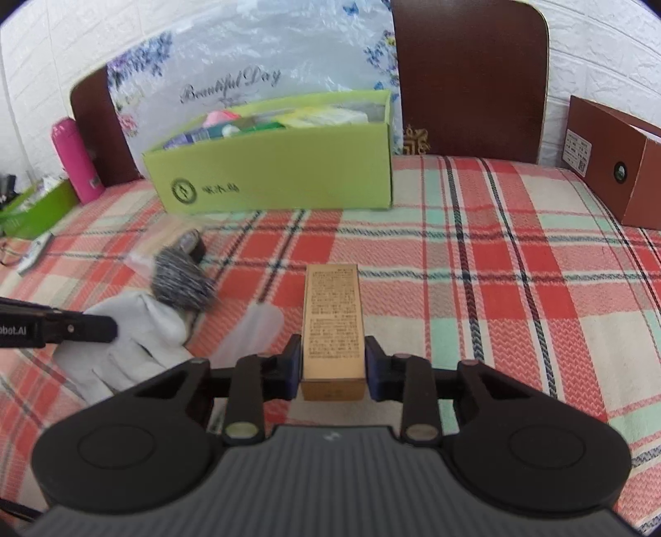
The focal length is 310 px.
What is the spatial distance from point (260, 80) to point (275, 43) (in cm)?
5.9

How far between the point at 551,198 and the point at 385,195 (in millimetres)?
201

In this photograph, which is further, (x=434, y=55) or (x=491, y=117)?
(x=491, y=117)

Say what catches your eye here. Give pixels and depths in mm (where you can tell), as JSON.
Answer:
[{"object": "pink bottle", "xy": [77, 161]}, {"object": "tan cardboard box", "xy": [333, 318], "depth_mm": 141}, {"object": "brown box", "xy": [612, 165]}]

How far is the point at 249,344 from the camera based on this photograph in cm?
20.1

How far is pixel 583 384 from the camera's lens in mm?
139

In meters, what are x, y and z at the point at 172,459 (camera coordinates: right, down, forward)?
(-0.029, 0.035, 0.043)

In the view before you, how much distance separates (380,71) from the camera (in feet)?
1.091

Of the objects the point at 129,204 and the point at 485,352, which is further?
the point at 129,204

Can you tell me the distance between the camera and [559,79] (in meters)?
0.285

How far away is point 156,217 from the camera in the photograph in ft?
1.155

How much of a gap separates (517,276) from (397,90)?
28.1cm

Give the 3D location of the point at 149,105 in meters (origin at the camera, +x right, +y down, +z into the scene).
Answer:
(-0.308, -0.276, 0.397)

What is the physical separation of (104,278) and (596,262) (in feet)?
1.677

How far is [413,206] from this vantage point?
296mm

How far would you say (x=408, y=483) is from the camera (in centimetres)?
4.2

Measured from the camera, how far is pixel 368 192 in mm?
284

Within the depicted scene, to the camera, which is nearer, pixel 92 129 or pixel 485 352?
pixel 485 352
